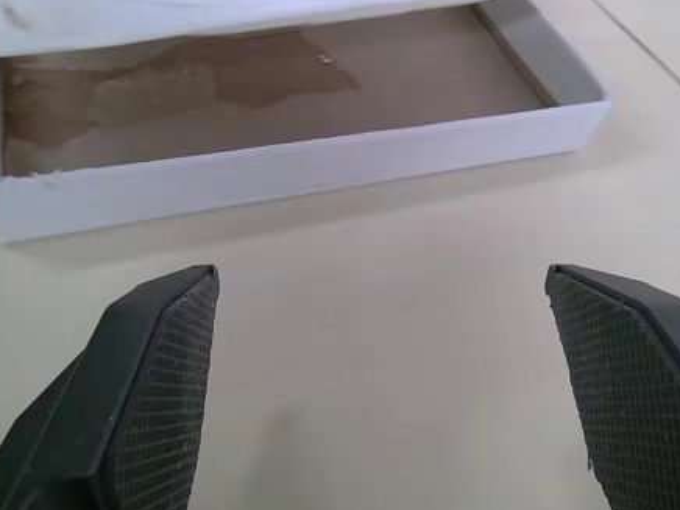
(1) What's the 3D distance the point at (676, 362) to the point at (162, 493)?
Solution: That's roughly 2.3 inches.
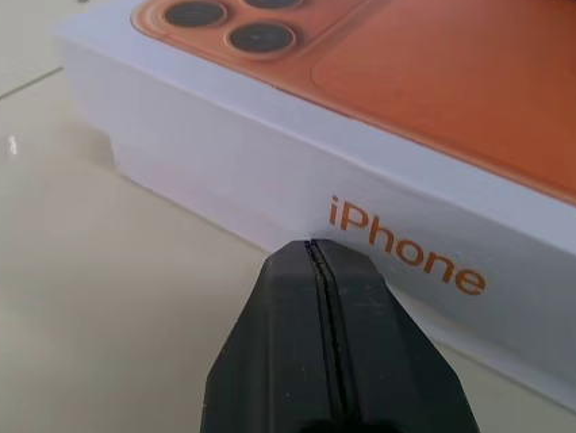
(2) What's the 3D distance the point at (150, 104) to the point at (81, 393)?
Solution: That's roughly 2.3 inches.
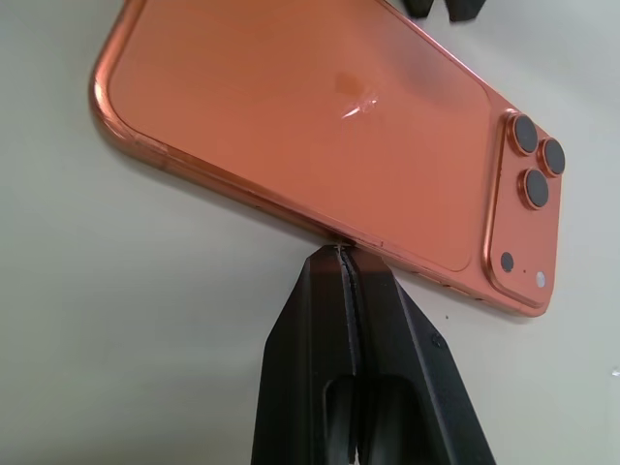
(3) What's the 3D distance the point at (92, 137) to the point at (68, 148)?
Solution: That's roughly 0.2 inches.
